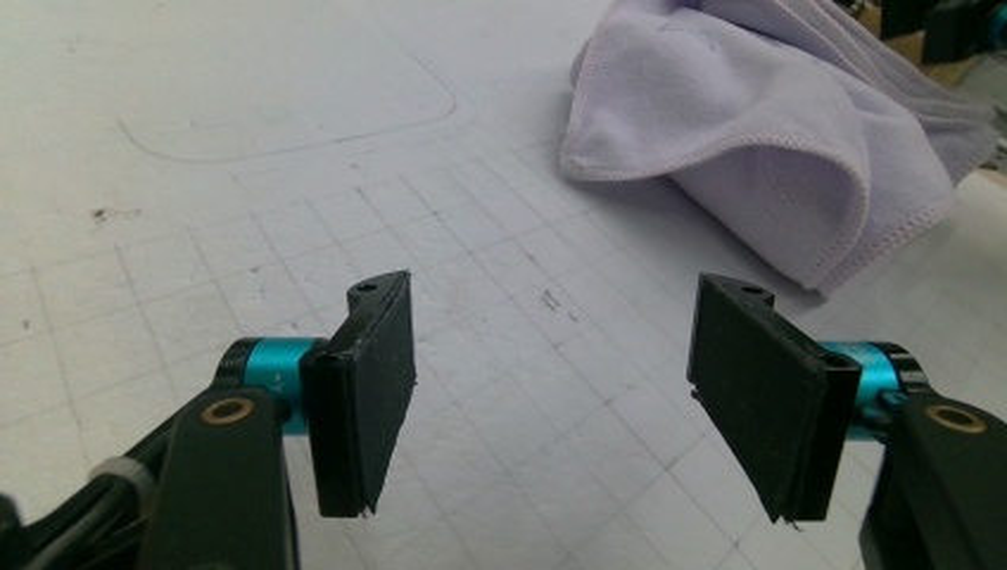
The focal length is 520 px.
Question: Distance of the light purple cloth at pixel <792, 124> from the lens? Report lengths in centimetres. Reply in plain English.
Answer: 19.1 centimeters.

